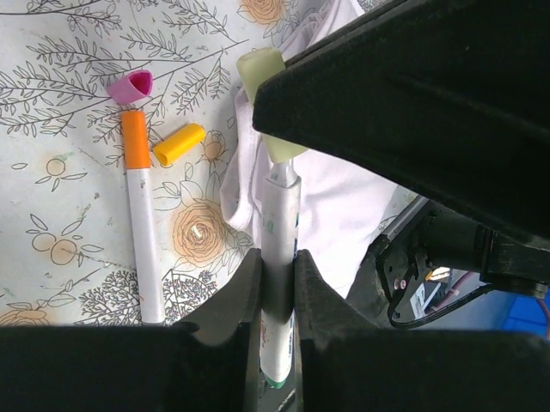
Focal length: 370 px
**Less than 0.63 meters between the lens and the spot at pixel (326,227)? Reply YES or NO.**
YES

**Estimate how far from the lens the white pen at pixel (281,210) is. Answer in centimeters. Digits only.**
11.4

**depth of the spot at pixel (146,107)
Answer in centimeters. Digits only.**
21.0

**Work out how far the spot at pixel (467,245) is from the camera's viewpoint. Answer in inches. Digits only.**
14.5

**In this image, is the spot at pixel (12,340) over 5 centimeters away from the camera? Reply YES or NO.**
NO

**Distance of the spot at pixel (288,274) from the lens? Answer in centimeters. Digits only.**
12.3

